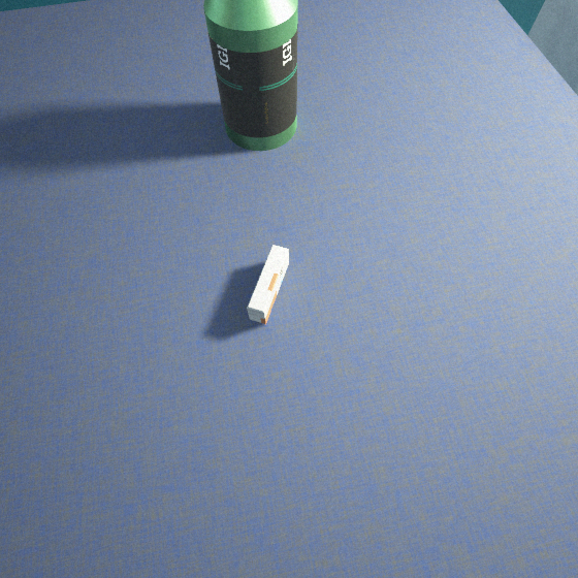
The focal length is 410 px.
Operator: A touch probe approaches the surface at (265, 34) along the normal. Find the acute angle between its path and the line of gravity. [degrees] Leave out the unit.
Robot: 90
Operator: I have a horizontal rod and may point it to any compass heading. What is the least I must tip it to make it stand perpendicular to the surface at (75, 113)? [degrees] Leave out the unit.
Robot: 90
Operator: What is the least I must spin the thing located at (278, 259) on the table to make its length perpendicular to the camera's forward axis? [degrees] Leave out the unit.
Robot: 72
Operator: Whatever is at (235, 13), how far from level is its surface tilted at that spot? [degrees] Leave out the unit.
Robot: 56
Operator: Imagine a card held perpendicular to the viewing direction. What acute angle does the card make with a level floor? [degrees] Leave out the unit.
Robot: 28
